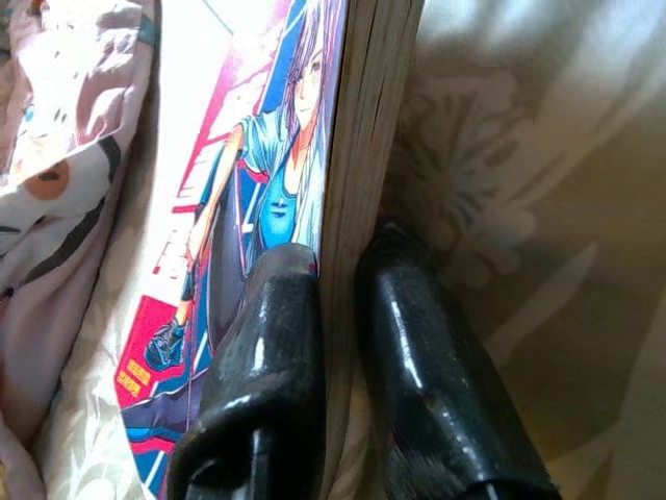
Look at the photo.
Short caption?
Black gripper at an illustrated comic book
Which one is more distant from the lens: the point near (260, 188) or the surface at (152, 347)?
The surface at (152, 347).
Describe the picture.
Two black gripper fingers are on either side of the edge of a book with a colourful cartoon-style figure on its cover, lying on pale patterned fabric with a pink printed cloth to the left.
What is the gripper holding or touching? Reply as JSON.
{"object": "book with a colourful illustrated cover"}
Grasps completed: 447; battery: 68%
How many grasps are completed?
447 grasps have been completed.
